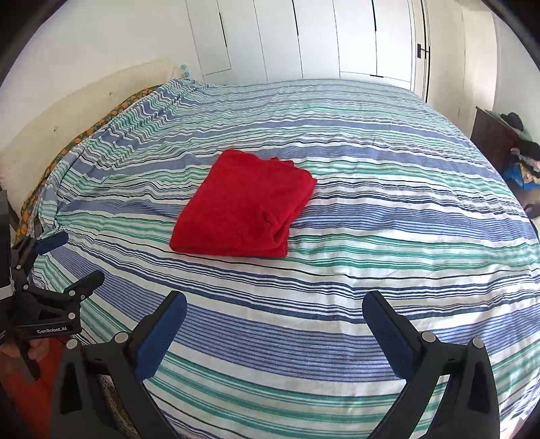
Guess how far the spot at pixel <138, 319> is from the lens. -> The spot at pixel <138, 319> lies at roughly 216 mm from the camera.
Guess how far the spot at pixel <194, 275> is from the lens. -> The spot at pixel <194, 275> lies at roughly 254 mm from the camera.
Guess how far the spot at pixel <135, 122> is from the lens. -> The spot at pixel <135, 122> lies at roughly 767 mm from the camera.
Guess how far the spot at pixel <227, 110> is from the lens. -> The spot at pixel <227, 110> lies at roughly 823 mm from the camera.
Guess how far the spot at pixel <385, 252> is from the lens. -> The spot at pixel <385, 252> lies at roughly 237 mm from the camera.
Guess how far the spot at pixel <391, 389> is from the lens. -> The spot at pixel <391, 389> lies at roughly 127 mm from the camera.
